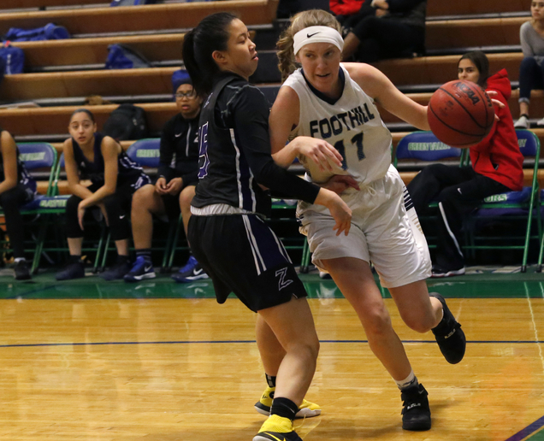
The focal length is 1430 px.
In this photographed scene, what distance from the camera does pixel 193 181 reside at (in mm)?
12206

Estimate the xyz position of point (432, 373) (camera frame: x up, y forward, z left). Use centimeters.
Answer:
(-69, 646, -72)

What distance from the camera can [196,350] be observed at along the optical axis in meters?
7.70

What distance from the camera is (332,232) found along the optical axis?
5.27 meters

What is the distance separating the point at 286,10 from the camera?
16727 millimetres

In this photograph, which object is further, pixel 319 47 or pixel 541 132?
pixel 541 132

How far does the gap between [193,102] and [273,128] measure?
7.43 m

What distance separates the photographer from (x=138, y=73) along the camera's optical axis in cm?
1612

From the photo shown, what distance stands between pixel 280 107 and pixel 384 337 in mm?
909

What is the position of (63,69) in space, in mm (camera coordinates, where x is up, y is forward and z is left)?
(1861, 17655, 2568)

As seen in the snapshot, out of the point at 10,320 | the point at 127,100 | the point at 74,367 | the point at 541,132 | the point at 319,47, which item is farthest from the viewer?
the point at 127,100

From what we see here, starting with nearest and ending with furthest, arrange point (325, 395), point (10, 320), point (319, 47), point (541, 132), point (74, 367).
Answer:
1. point (319, 47)
2. point (325, 395)
3. point (74, 367)
4. point (10, 320)
5. point (541, 132)

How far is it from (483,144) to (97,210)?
3929 mm

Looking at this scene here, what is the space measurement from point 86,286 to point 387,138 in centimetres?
694

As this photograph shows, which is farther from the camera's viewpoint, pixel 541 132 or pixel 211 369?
pixel 541 132

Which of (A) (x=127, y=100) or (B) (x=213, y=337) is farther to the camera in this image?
(A) (x=127, y=100)

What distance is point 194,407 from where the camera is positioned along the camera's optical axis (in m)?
5.92

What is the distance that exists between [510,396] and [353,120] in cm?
132

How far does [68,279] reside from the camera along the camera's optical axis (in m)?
12.7

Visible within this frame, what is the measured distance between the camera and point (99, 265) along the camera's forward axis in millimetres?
13585

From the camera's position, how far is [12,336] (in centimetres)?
881

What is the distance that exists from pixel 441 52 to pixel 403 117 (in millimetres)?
9501

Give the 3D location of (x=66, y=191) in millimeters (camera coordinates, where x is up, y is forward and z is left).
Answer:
(300, 14561, 2092)
